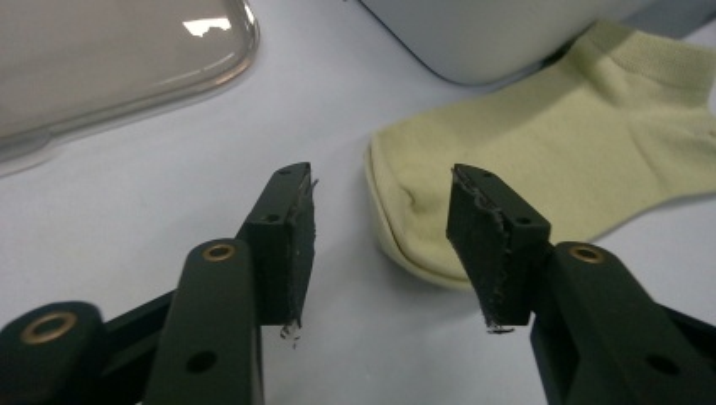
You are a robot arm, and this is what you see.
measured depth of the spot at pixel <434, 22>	16 centimeters
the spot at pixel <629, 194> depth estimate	16 centimeters
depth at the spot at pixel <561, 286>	7 centimeters
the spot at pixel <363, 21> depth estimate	19 centimeters
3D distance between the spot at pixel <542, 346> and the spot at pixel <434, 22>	14 centimeters
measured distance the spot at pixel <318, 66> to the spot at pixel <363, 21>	4 centimeters
